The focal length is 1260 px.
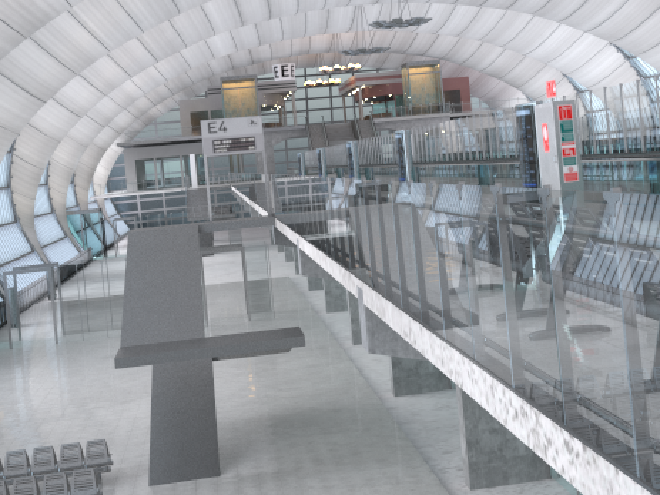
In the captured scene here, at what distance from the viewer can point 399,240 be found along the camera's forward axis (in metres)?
10.1

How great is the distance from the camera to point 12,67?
62.3 m

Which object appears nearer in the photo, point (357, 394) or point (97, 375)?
point (357, 394)

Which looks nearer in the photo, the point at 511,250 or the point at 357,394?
the point at 511,250

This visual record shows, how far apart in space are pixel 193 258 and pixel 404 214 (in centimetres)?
2047

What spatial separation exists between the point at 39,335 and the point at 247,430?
1043 inches

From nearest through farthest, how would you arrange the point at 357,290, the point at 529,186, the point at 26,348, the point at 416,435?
the point at 357,290
the point at 529,186
the point at 416,435
the point at 26,348

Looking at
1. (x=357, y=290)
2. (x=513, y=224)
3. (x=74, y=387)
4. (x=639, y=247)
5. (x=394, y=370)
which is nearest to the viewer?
(x=639, y=247)

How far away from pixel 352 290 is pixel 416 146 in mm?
33321

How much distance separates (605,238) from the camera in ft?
15.3

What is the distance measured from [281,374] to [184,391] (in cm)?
880

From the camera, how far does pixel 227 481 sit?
86.5 feet

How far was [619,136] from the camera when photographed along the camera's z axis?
23.6 metres

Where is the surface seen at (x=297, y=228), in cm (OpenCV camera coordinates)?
(-58, -34, 2310)

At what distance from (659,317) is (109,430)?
30035 mm

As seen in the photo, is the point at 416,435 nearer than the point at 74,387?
Yes

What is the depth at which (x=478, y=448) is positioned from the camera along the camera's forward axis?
23816 mm

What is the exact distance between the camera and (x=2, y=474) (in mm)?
27742

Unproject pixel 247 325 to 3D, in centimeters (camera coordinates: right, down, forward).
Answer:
(-324, 308, 5143)

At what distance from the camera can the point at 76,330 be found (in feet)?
171

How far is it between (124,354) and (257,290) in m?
27.7

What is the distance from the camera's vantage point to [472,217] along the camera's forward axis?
711 centimetres

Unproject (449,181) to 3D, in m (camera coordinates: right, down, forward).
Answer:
(3.16, -1.72, 33.27)
